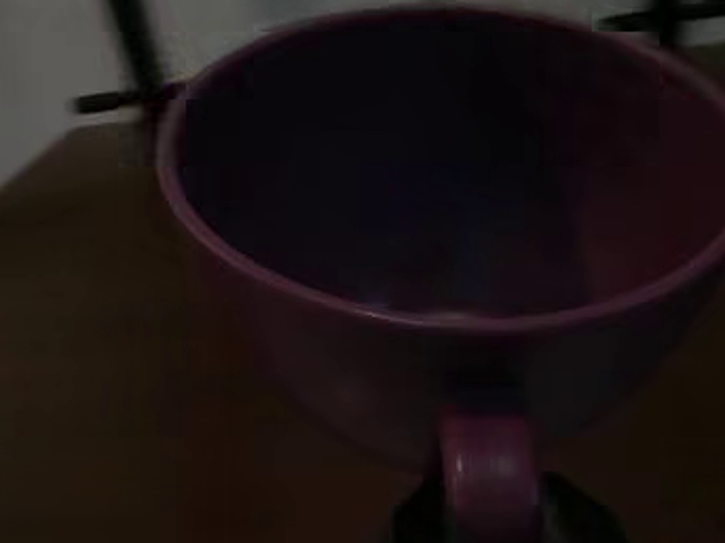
Should the photographer's focus distance for the purple cup be set nearer or farther compared with that for the cup handle? Answer: Farther
If this photo were flipped upside down, would the purple cup appear below the cup handle? Answer: Yes
Is the claim 'the purple cup is nearer the camera than the cup handle' true? Answer: No
Which would you need a smaller bag to carry, the cup handle or the purple cup? Answer: The cup handle
If the robot turns its camera a little to the left, does the cup handle move toward the middle of the view? Answer: No
If both were moved onto an empty tray, which would take up more of its surface, the cup handle or the purple cup? Answer: The purple cup
